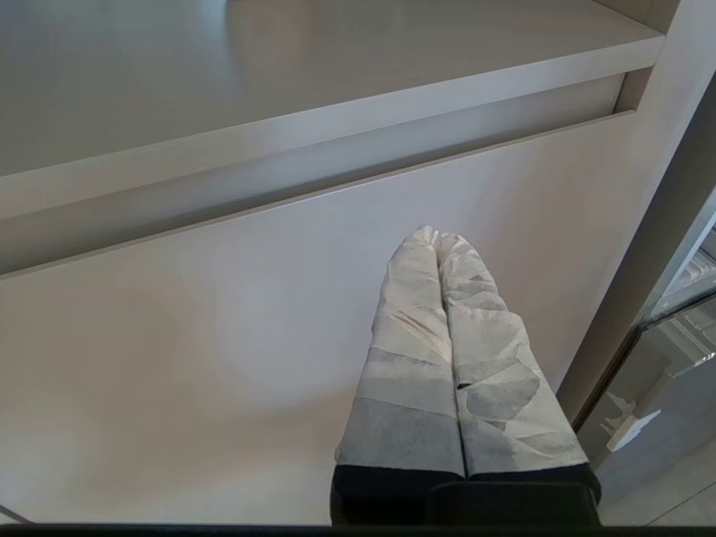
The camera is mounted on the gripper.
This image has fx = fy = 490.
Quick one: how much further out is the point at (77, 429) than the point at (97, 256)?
About 7.9 centimeters.
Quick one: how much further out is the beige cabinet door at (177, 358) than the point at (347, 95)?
About 7.7 centimeters.
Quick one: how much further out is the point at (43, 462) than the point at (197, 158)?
About 10.7 centimeters.
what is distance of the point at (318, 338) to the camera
The depth is 35.7 centimeters.
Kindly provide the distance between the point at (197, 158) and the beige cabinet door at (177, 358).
I get 14.2 centimeters.
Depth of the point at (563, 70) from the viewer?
Roughly 27.2 centimeters.
